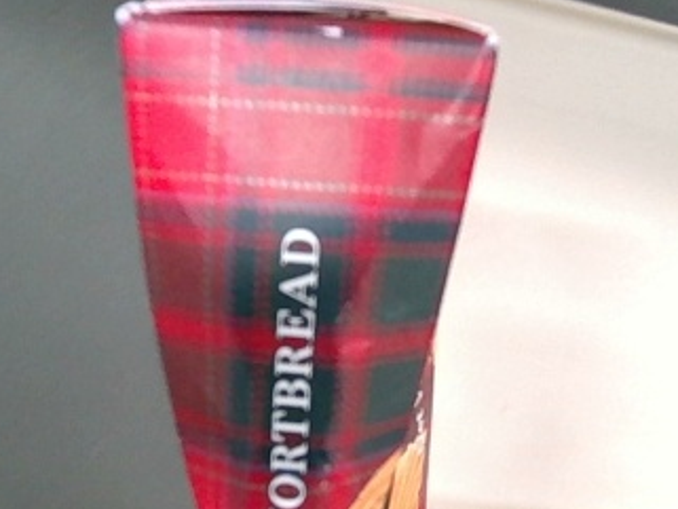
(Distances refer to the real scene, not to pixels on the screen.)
Measured point to point, the spot at pixel (619, 148) and the spot at pixel (339, 165) are 36.9 cm apart.
Taking depth into account, the spot at pixel (328, 176) and the spot at pixel (55, 26) are 34.3 cm apart.
From the spot at pixel (163, 499) to the spot at pixel (151, 501) it is 0.7 cm.
The spot at pixel (163, 499) sits 41.8 cm from the camera.
The nearer to the camera, of the spot at pixel (328, 176) and the spot at pixel (163, 459), is the spot at pixel (328, 176).
From the camera's viewpoint, the closer of the spot at pixel (339, 165) and the spot at pixel (619, 148) is the spot at pixel (339, 165).
